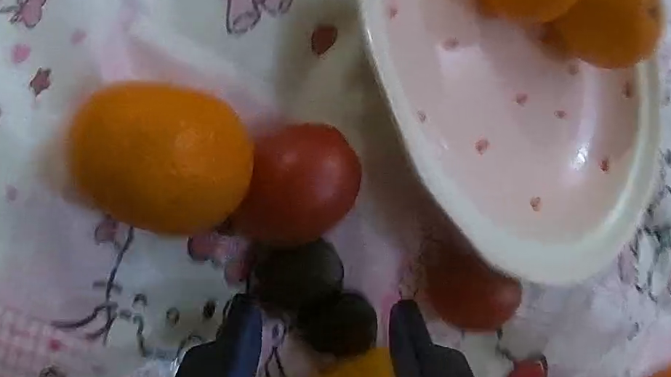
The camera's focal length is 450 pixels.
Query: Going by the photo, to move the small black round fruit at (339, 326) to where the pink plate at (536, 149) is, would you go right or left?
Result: right
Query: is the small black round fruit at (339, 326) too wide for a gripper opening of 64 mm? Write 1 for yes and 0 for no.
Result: 0
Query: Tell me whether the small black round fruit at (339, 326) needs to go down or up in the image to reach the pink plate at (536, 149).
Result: up
